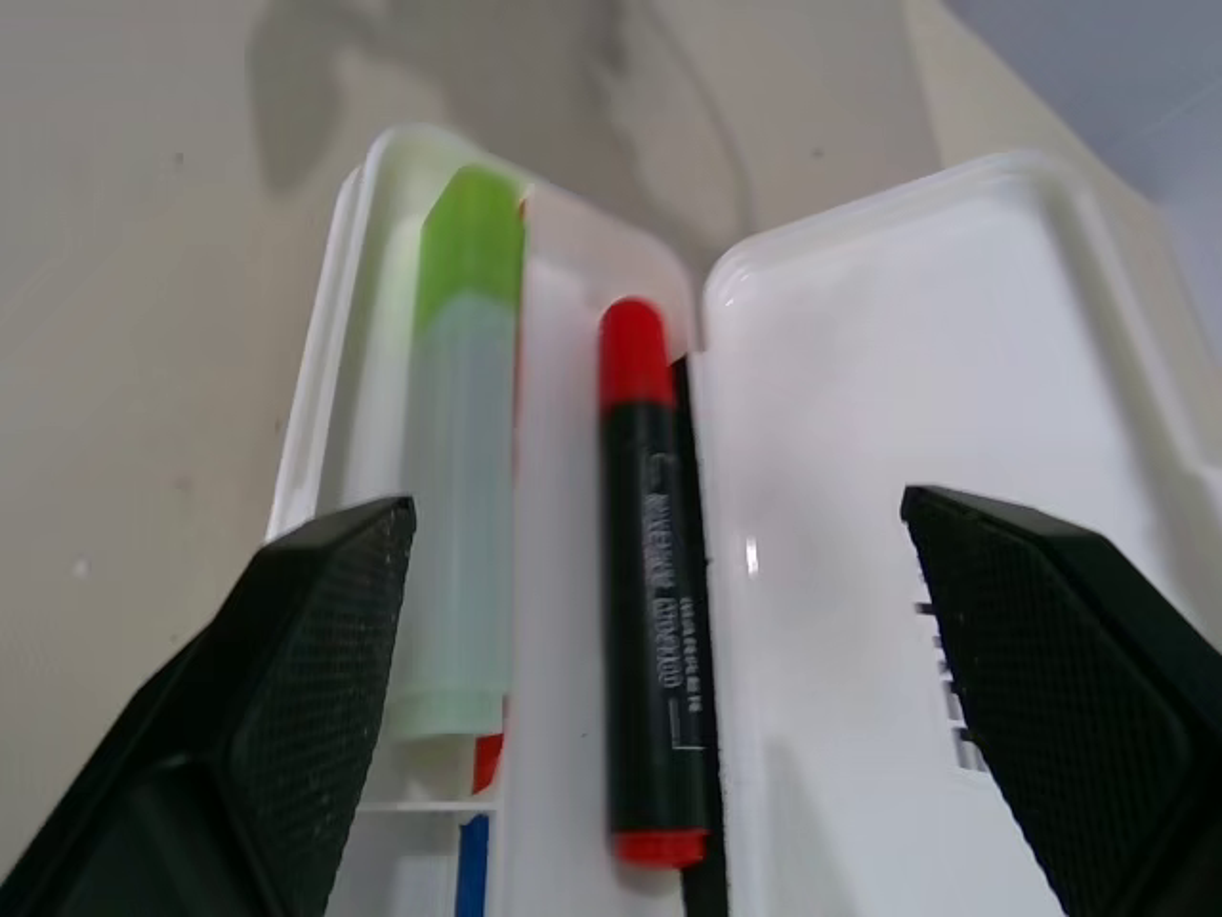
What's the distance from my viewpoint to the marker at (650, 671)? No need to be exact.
14 centimetres

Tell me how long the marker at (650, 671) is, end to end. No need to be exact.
12 centimetres

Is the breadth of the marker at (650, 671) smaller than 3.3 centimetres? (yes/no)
yes

